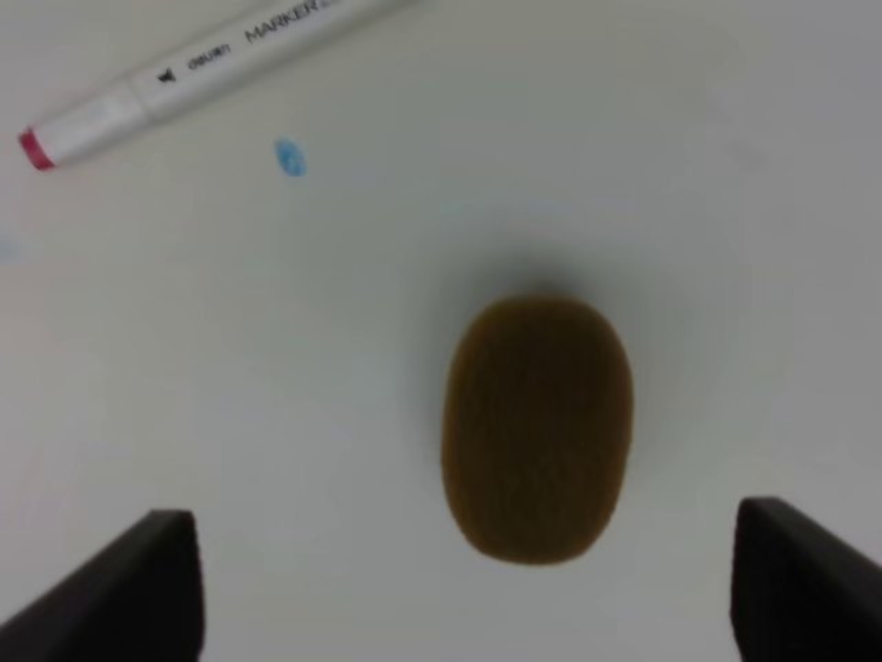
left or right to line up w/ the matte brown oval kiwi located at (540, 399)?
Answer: Right
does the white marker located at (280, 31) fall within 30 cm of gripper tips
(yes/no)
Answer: Yes
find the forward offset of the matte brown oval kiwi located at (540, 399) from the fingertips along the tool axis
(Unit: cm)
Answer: 11.1 cm
